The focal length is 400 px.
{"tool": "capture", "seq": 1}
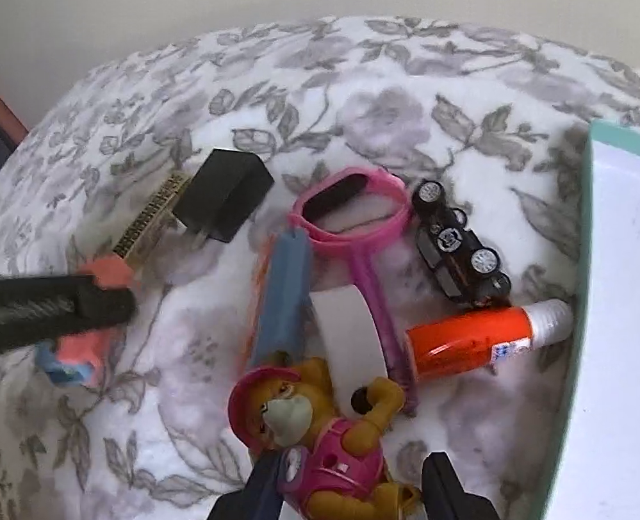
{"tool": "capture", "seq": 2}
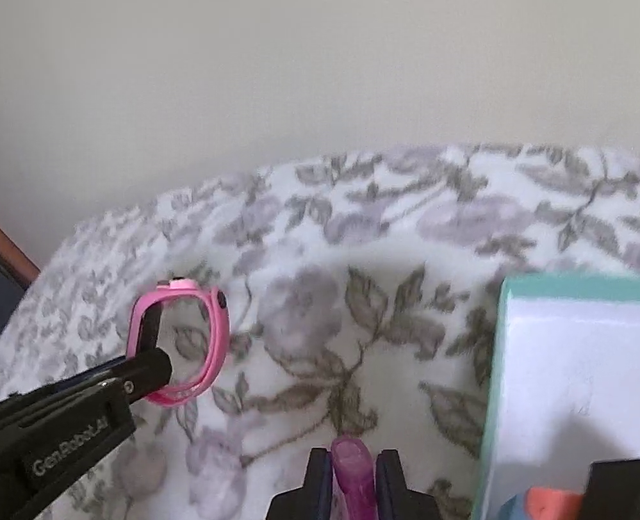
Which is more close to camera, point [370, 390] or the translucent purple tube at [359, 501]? the translucent purple tube at [359, 501]
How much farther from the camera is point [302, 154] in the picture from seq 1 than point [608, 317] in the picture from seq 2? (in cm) 10.1 centimetres
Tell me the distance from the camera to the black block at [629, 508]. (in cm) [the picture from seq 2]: 7.4 centimetres
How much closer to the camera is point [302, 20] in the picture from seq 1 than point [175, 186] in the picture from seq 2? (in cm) 15.1 centimetres
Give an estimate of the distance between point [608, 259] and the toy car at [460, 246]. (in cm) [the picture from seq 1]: 8.4 centimetres
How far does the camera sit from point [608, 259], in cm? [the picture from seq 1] 15.8 centimetres
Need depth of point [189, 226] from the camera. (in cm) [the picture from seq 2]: 42.2 centimetres
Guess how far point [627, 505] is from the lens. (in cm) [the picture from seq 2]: 7.5 centimetres
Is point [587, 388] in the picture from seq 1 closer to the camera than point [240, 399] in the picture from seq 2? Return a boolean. true
